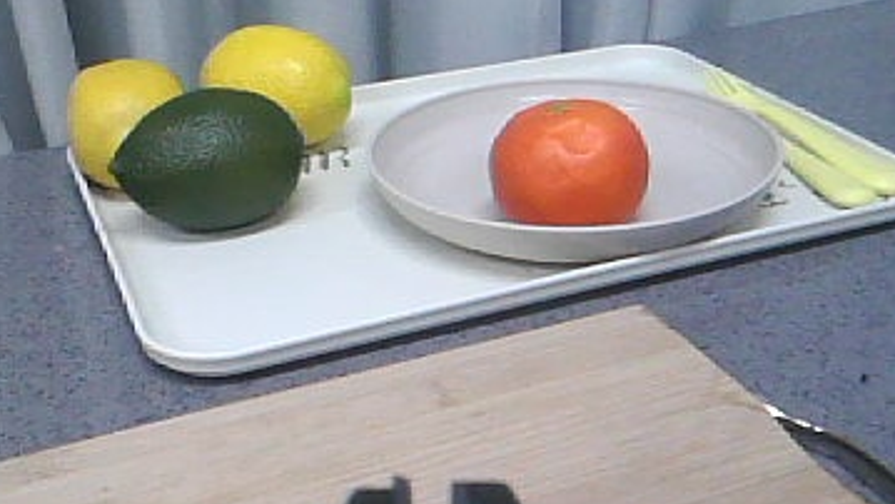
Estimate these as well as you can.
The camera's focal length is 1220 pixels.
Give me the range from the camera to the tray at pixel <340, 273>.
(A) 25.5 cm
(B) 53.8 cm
B
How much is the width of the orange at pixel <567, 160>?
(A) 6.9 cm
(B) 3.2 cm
A
